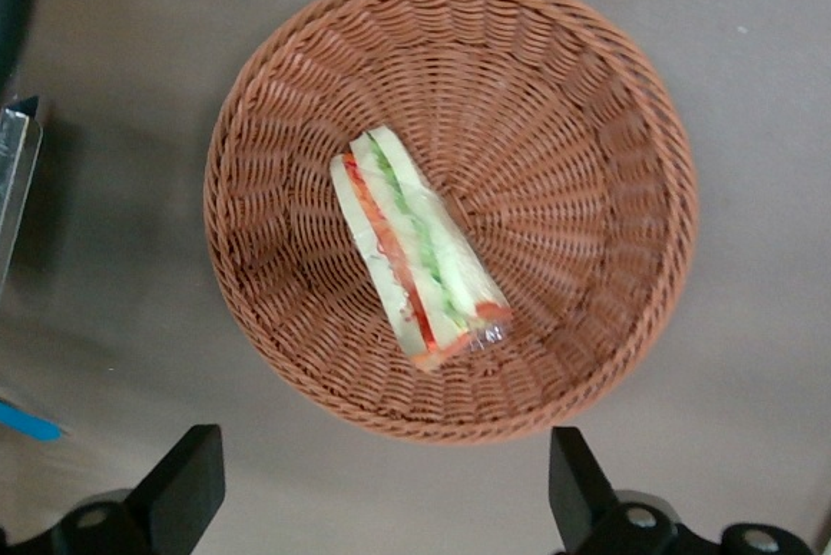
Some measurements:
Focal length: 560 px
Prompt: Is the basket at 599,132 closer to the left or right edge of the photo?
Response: right

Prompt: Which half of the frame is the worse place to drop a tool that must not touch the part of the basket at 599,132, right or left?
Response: right

